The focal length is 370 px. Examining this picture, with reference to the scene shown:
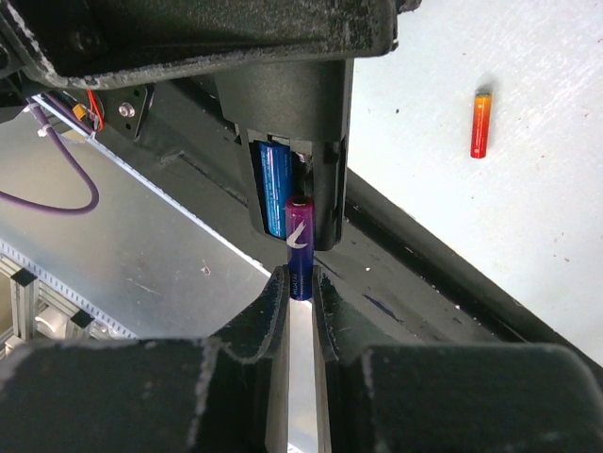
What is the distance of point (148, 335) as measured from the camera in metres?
0.621

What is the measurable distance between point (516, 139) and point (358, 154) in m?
0.114

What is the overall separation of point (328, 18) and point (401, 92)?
0.210m

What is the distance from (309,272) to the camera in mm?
134

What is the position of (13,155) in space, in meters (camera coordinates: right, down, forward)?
(-0.380, -0.096, 0.473)

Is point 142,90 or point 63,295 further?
point 63,295

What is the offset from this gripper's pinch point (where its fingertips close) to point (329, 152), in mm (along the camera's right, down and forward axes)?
(8, -39, -41)

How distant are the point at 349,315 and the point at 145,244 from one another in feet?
1.444

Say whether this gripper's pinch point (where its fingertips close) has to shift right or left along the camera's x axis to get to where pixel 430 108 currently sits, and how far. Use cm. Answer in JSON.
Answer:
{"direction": "right", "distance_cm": 9.0}

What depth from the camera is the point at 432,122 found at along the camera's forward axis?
266 millimetres

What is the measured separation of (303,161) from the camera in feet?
0.389

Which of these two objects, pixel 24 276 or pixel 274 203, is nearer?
pixel 274 203

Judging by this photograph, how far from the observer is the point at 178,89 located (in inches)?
12.77

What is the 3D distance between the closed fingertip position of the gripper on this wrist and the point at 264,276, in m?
0.280

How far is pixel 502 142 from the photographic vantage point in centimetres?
25.7

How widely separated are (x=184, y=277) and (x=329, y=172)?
0.413 m

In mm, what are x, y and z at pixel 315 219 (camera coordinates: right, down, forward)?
(3, -3, 132)

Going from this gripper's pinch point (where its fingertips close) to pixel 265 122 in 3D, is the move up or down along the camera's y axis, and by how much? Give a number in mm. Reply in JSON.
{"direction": "up", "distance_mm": 47}

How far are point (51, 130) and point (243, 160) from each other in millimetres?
394

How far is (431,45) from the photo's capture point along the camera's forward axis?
0.239 m

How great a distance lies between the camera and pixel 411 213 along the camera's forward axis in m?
0.315

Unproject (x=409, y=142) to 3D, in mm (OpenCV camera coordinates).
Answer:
(79, -66, 280)

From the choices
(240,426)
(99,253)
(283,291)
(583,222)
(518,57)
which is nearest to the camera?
(240,426)

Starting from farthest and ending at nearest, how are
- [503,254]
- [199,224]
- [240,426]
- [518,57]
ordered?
1. [199,224]
2. [503,254]
3. [518,57]
4. [240,426]

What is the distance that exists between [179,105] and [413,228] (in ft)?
0.776

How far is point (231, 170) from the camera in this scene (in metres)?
0.352

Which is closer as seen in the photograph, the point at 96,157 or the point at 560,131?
the point at 560,131
